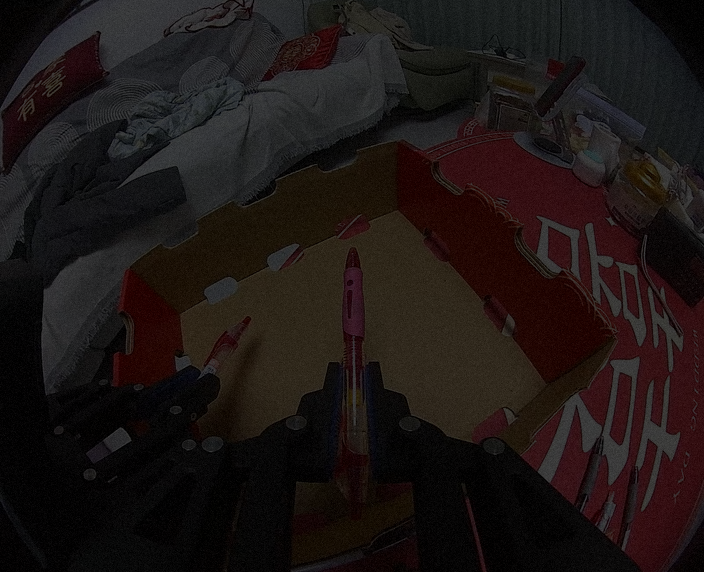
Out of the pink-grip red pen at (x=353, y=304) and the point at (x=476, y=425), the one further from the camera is the point at (x=476, y=425).
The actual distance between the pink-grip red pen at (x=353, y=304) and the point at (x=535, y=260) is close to 12 cm.
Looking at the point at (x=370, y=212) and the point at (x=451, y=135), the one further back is the point at (x=451, y=135).
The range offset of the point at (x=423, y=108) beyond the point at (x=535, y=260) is 113 cm.
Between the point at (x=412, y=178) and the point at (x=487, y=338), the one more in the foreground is the point at (x=487, y=338).
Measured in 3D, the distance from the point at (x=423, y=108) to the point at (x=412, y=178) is 151 cm.
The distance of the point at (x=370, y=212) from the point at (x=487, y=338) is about 17 cm.
